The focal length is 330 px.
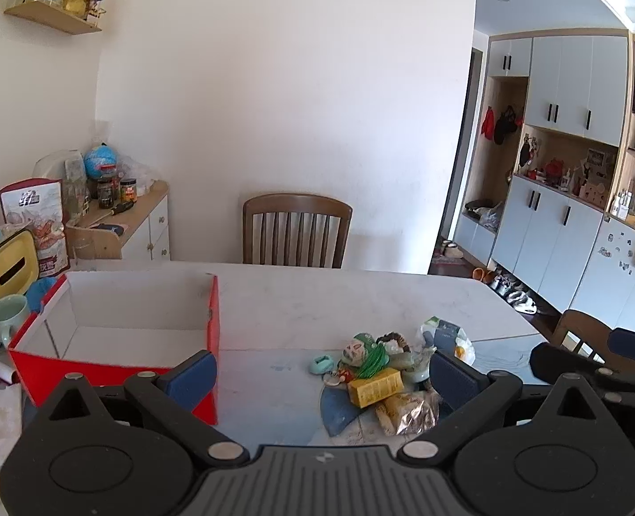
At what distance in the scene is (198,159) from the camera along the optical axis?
4.108ft

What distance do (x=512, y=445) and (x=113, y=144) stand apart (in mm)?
1492

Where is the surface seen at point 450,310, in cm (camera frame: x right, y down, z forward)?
(29.9, 11.6, 70.3)

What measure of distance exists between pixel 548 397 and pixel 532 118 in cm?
289.8

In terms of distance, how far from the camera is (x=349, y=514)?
0.040 metres

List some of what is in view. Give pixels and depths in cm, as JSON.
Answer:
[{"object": "teal trinket", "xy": [321, 363], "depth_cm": 47.8}, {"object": "white marble table", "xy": [309, 305], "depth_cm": 66.0}, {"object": "open red box", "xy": [118, 324], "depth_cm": 49.9}, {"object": "side cabinet", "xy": [145, 228], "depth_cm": 96.4}, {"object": "wooden chair", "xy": [297, 230], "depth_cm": 140.4}, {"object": "yellow box", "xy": [375, 386], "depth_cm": 42.0}]

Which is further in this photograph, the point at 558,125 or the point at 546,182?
the point at 546,182

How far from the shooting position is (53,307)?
390 mm

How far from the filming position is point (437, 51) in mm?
1222

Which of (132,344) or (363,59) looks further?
(363,59)

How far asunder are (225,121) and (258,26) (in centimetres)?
41.9

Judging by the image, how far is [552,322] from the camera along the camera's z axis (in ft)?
6.651

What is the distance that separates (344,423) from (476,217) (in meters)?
3.020

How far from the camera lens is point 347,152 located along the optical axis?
4.482 ft

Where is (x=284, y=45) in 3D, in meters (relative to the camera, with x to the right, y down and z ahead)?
(-0.133, -0.843, 1.124)

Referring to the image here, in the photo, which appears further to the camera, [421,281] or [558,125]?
[558,125]

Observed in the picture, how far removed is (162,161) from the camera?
4.005 feet

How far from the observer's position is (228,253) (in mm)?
1444
